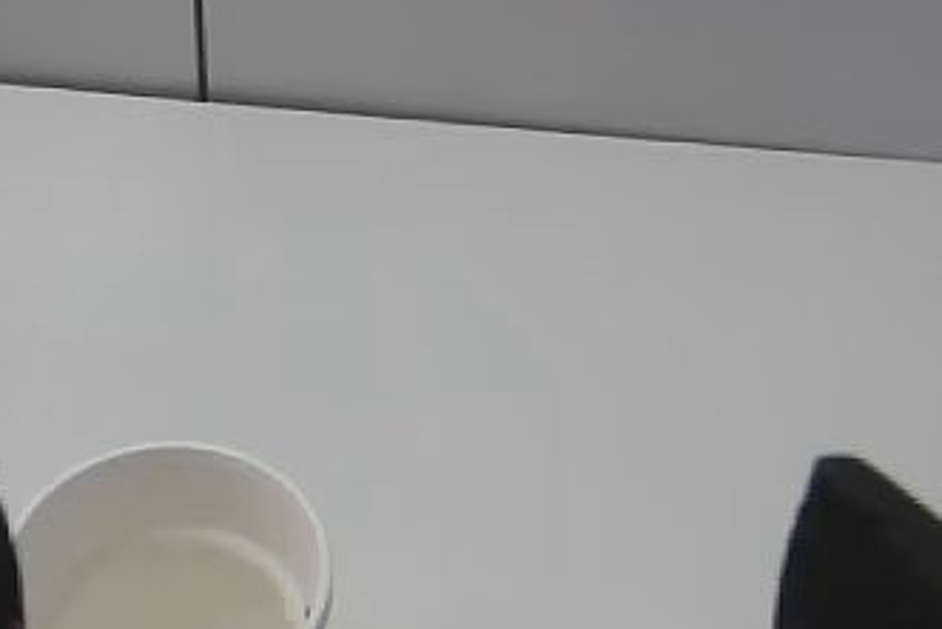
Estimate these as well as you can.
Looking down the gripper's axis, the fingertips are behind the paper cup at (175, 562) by 186 mm.
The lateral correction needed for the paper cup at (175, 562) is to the left.
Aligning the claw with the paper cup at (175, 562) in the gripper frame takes 55 mm left and 128 mm down.
